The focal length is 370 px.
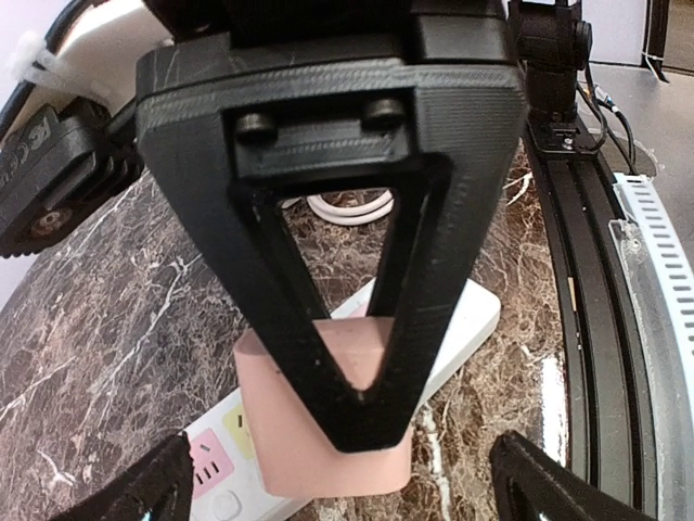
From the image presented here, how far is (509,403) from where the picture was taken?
19.5 cm

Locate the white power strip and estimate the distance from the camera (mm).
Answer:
(462,327), 205 mm

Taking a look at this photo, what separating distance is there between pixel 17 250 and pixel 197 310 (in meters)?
0.229

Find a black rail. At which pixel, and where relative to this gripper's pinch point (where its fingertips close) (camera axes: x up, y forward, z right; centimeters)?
[587, 251], offset (6.3, 15.5, 19.3)

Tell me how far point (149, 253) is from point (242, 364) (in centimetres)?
36.1

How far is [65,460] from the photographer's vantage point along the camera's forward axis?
8.98 inches

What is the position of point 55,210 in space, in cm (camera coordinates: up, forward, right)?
(1.4, 7.9, -7.5)

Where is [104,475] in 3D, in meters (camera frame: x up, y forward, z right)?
(-0.165, 0.215, -0.180)

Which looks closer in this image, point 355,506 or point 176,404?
point 355,506

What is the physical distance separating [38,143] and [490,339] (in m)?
0.247

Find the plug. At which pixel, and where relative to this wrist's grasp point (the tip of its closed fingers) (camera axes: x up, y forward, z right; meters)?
(284, 440), offset (0.012, -0.011, -0.015)

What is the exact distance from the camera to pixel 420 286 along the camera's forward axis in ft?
0.208

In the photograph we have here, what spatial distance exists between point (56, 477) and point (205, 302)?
216mm

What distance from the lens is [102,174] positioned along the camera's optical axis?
3.13 inches

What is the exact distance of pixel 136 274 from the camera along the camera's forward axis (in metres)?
0.367

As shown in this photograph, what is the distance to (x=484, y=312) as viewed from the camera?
20.8cm

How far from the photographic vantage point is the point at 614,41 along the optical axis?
44.1 centimetres

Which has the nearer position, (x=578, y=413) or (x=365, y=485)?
(x=365, y=485)

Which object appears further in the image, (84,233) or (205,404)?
(84,233)

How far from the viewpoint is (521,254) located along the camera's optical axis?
0.263 meters
